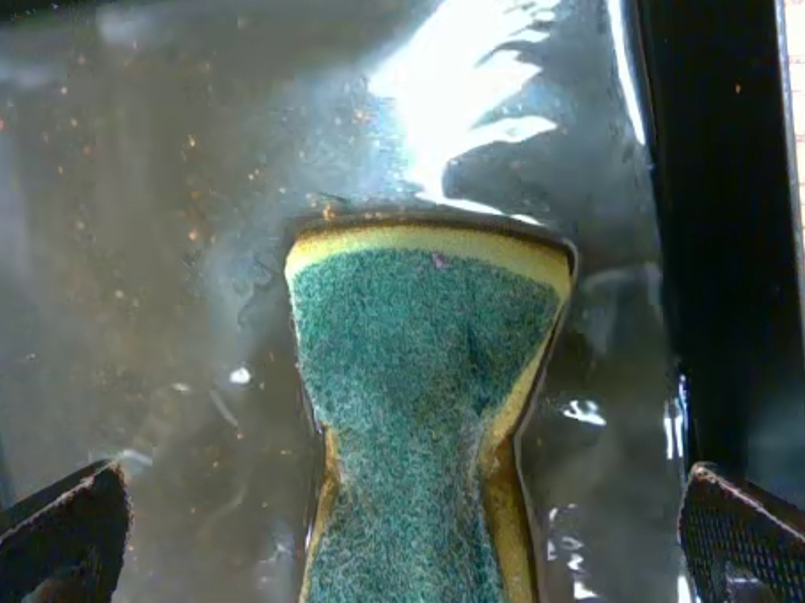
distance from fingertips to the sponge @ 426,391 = 1.7 centimeters
